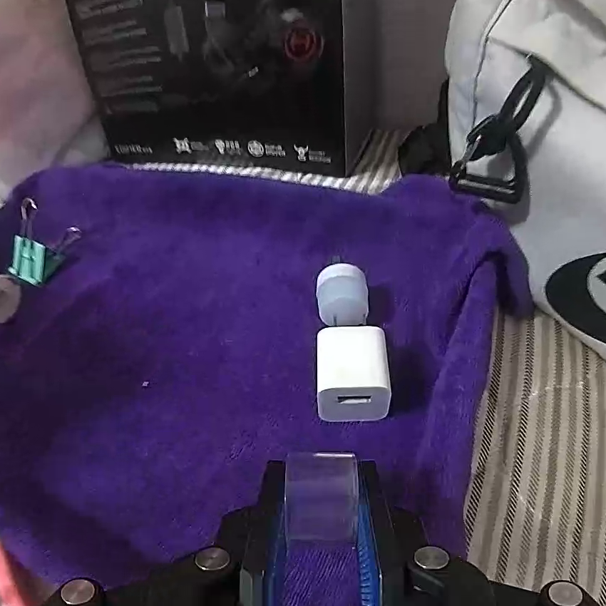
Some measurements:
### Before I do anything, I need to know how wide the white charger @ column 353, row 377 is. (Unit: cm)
I'd estimate 2.6 cm.

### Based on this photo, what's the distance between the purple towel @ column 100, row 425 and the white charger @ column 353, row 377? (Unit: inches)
My estimate is 4.5 in.

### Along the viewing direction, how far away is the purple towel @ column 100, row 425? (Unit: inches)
Looks like 7.0 in.

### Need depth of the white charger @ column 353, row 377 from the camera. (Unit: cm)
Close to 15.6 cm.

